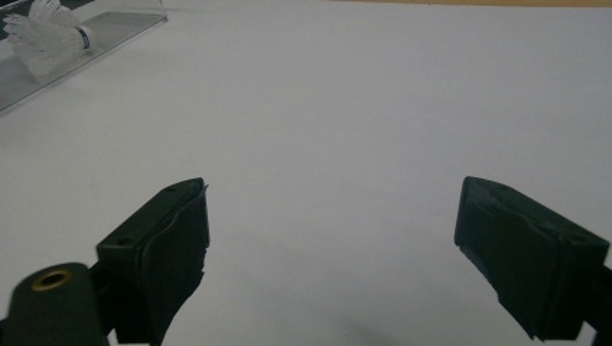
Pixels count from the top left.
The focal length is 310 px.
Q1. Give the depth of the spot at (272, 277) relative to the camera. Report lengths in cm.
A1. 15.3 cm

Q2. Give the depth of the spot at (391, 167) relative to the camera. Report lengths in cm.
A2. 19.4 cm

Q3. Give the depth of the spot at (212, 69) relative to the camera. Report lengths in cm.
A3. 31.9 cm

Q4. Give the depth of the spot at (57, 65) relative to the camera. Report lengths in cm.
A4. 36.4 cm

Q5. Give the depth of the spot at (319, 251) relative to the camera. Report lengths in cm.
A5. 16.0 cm

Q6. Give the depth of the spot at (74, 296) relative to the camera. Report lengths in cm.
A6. 5.5 cm

